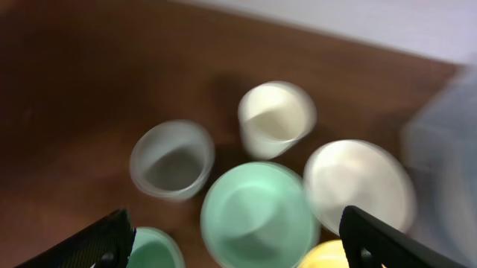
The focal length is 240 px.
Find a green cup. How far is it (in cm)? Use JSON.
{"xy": [258, 225], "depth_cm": 29.4}
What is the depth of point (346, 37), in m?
0.465
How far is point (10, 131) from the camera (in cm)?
34.0
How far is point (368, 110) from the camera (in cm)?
38.9
